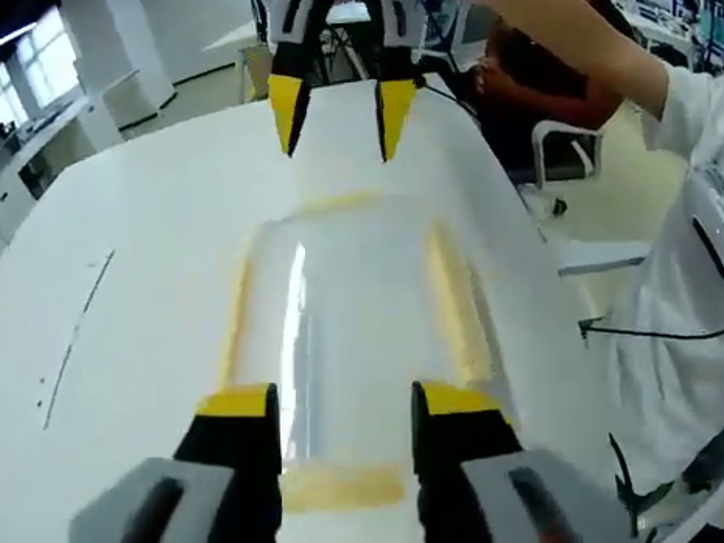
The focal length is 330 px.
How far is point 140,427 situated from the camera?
0.762 ft

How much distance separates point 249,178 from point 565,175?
97.5cm

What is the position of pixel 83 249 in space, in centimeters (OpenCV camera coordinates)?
(-47.9, -2.1, 41.6)

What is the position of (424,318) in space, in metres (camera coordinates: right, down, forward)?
(0.053, 0.040, 0.275)

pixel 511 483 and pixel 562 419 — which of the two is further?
pixel 562 419

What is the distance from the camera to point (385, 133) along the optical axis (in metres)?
0.177

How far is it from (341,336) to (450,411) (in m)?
0.190

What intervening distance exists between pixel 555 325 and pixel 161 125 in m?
3.875

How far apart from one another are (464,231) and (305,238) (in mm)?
170

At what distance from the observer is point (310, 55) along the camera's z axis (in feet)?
0.529

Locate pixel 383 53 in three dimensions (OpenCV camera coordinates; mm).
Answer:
(15, -125, 159)

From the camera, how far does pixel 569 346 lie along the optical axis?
231 millimetres

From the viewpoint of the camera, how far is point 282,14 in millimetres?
150

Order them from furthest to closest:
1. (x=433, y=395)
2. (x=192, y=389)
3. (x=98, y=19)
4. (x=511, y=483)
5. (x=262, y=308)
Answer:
(x=98, y=19), (x=262, y=308), (x=192, y=389), (x=433, y=395), (x=511, y=483)

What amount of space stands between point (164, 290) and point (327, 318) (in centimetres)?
20.6

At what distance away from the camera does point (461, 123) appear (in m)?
0.460

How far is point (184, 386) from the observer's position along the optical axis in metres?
0.259

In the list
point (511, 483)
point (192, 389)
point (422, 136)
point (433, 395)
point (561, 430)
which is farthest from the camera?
point (422, 136)

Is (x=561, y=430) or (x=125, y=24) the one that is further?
(x=125, y=24)

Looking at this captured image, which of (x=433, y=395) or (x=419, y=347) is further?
(x=419, y=347)

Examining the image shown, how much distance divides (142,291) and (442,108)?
0.538 metres

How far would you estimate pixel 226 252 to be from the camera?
1.177 feet

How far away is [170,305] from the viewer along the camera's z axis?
0.320m
